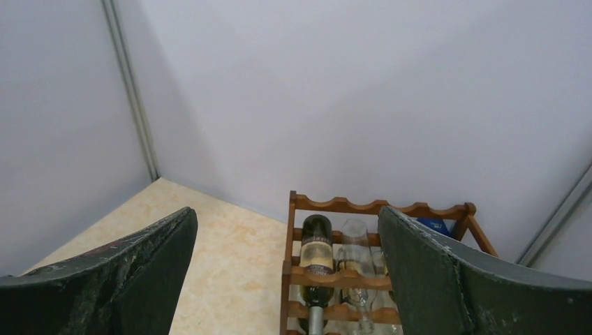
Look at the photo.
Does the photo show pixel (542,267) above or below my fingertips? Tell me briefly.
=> In the photo, pixel (542,267) is below the fingertips.
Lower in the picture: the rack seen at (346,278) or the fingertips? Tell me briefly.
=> The rack seen at (346,278) is lower in the picture.
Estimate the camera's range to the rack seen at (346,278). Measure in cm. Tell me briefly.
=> Depth: 53.4 centimeters.
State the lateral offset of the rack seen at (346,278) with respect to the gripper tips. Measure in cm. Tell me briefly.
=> Best guess: 9.3 centimeters right.
